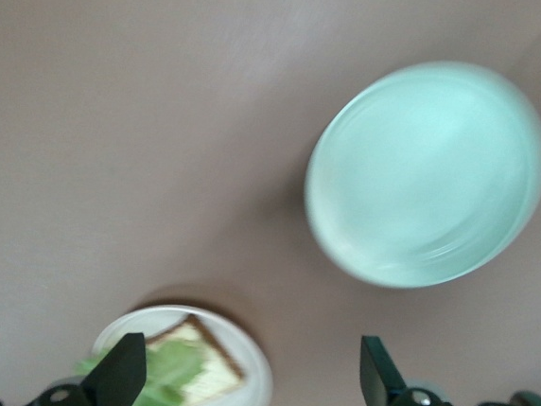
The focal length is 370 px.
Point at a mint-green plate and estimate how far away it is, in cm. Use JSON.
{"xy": [427, 169], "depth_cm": 33.4}
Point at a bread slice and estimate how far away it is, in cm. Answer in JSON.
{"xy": [222, 376], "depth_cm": 41.9}
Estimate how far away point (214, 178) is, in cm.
35.2
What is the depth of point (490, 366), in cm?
41.8
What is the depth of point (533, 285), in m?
0.378
